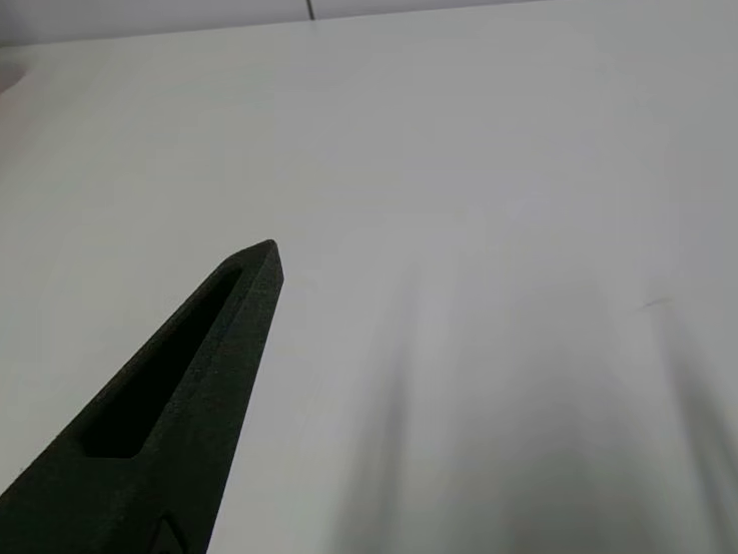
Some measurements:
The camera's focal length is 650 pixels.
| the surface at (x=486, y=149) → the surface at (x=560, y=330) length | 15.4 cm |
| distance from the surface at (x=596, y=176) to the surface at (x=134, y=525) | 31.1 cm |
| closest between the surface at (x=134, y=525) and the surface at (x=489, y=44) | the surface at (x=134, y=525) |
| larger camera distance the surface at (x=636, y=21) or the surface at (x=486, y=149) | the surface at (x=636, y=21) |
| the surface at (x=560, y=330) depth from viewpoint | 26.1 cm |
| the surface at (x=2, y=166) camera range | 44.8 cm |
